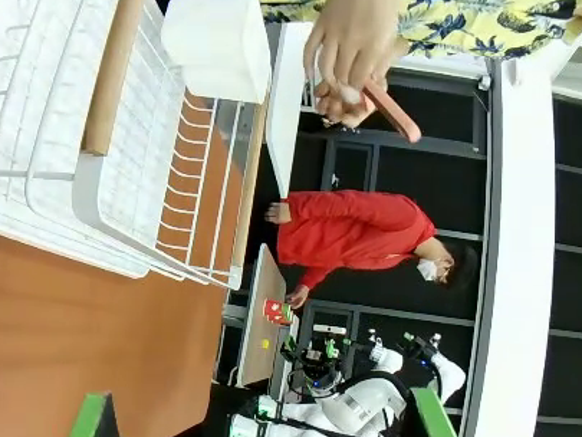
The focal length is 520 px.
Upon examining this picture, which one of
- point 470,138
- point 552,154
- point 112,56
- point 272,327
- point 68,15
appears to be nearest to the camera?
point 112,56

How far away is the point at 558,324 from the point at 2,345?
489.7cm

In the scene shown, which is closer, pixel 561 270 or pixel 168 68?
pixel 168 68

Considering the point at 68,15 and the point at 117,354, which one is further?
the point at 117,354

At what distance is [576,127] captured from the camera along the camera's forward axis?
4894 millimetres

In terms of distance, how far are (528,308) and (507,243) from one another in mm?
609

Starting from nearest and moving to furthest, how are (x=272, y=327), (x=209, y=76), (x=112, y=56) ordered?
(x=112, y=56) → (x=209, y=76) → (x=272, y=327)

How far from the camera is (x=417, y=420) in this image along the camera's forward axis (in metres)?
0.13

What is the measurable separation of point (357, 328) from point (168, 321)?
402.1cm

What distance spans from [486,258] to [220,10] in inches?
181.80

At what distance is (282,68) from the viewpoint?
1391 millimetres

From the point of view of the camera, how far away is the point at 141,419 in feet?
2.31

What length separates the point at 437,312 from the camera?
14.979 ft

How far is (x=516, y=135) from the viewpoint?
478.7cm

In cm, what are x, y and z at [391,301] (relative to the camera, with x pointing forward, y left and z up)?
(467.3, -92.6, -74.5)

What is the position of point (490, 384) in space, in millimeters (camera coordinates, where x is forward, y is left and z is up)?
(4107, -1737, -1391)

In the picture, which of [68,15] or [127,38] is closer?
[127,38]

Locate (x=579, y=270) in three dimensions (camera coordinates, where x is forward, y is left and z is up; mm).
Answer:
(4470, -2779, -452)

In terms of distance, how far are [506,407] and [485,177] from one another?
2.28 meters

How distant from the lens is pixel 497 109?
5.03 meters

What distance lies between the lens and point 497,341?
421.1 centimetres

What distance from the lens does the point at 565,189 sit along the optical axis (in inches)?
185.62

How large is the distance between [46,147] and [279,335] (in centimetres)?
246.6
